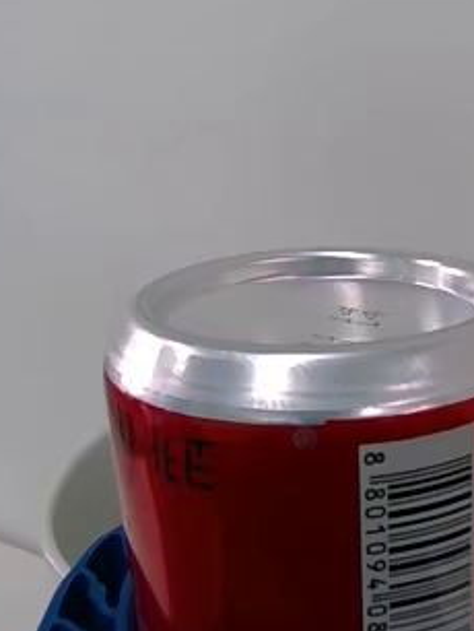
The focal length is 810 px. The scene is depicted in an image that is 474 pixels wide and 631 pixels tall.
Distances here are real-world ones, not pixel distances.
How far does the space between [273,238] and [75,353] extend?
213 millimetres

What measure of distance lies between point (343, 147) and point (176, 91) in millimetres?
114

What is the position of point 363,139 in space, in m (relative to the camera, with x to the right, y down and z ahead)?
(0.066, -0.092, 0.414)

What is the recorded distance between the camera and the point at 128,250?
54.2cm

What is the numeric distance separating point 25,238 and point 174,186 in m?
0.153

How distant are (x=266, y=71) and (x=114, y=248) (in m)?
0.175

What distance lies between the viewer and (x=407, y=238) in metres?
0.418

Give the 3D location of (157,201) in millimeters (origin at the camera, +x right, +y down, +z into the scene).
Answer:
(-49, -72, 512)

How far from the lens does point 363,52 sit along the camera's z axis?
1.302ft

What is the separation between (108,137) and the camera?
52.0cm

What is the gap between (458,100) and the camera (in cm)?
37.6

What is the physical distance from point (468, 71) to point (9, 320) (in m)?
0.414

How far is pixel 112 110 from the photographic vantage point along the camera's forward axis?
0.510 m

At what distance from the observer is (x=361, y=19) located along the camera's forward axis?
15.43 inches

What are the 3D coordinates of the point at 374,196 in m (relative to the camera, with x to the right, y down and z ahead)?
(0.073, -0.063, 0.422)

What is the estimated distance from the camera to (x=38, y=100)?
0.545 m

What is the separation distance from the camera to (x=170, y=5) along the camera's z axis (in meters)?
0.456

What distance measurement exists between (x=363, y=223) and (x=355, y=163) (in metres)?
0.033
